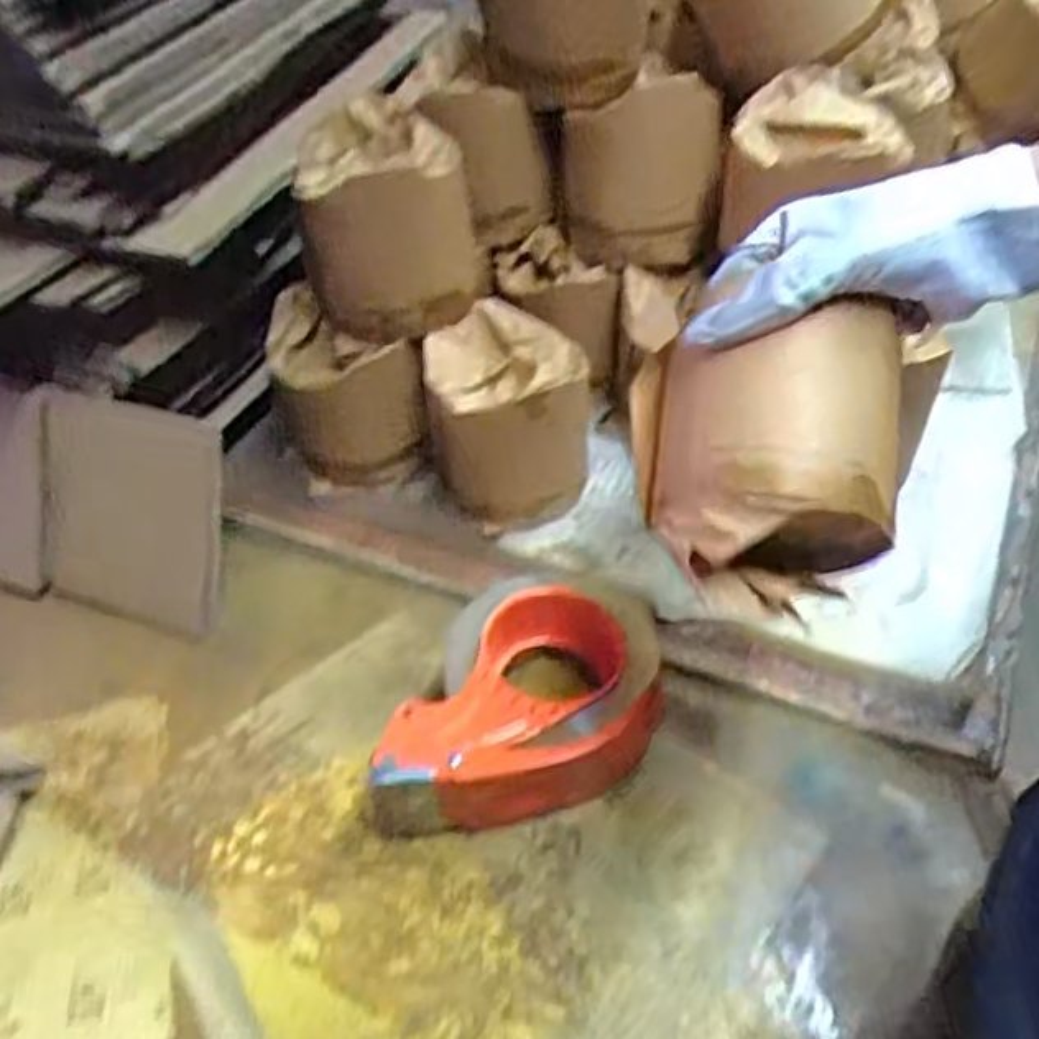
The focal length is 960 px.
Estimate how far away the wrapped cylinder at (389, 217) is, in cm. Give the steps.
Edge pixels: (389, 94), (389, 341)
Physical size ≈ 15.5 cm
Apparent size = 341 − 94 = 247 px
Depth = focal length × physical size / apparent size = 960 × 15.5 / 247 = 60.2 cm
